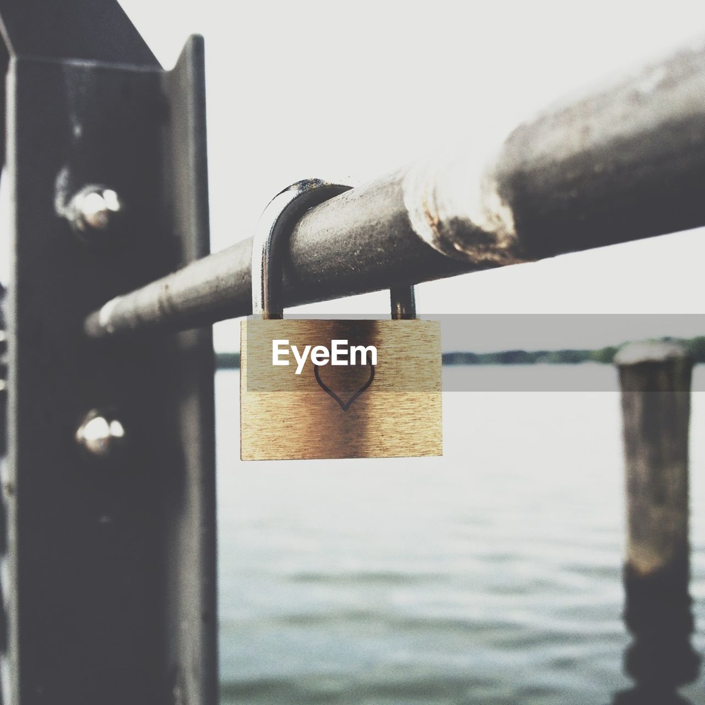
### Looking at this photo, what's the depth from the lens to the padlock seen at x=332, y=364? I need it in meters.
0.304m

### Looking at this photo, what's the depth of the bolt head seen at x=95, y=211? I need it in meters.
0.397m

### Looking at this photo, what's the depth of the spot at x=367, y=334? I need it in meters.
0.309m

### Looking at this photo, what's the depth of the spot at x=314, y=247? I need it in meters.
0.261m

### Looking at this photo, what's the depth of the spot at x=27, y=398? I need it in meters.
0.399m

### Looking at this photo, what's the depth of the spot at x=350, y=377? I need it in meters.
0.307m

